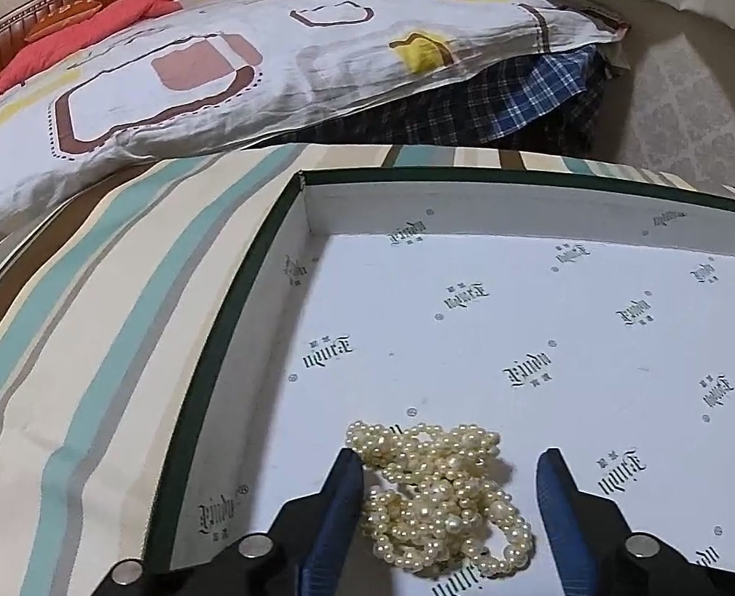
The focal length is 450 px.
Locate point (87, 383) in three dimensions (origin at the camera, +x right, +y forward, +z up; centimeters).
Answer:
(-12.5, 16.6, -3.2)

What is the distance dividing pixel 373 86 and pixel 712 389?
49.4cm

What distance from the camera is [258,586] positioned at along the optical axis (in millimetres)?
66

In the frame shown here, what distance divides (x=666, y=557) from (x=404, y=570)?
70mm

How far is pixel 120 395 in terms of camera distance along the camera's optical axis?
0.160 m

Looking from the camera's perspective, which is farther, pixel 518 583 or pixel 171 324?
pixel 171 324

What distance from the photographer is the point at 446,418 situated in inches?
5.46

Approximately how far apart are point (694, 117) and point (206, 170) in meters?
0.822

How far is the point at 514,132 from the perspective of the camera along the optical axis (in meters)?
0.634

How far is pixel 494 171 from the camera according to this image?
7.42 inches

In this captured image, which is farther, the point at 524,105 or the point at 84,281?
the point at 524,105

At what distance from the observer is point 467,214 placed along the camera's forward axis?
200mm

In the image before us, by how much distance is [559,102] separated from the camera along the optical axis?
59.1 centimetres

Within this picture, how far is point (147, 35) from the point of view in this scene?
0.743 meters

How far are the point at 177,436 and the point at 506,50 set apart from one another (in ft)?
2.212

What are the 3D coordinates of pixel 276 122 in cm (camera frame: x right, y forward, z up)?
(-10.5, 46.1, 19.2)

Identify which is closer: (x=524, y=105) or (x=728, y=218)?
(x=728, y=218)

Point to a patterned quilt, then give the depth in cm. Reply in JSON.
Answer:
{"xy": [159, 70], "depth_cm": 46.3}

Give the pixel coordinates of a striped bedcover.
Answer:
[50, 389]
